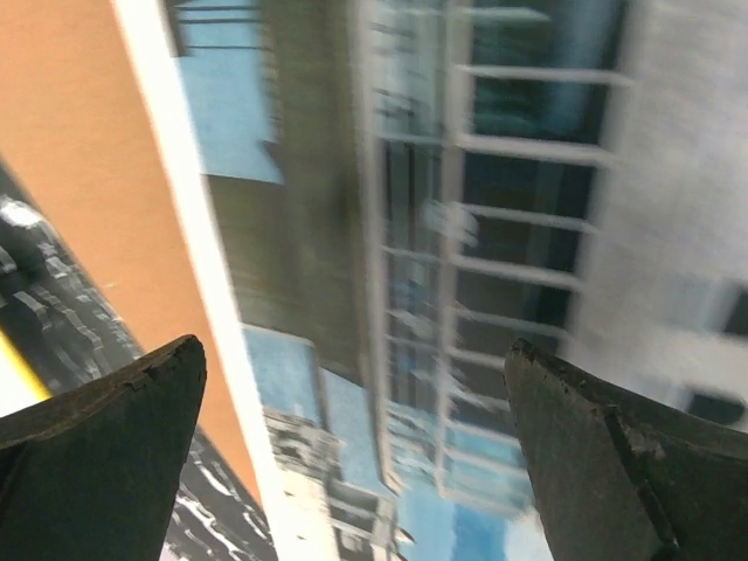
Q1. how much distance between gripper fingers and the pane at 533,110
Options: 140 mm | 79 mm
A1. 79 mm

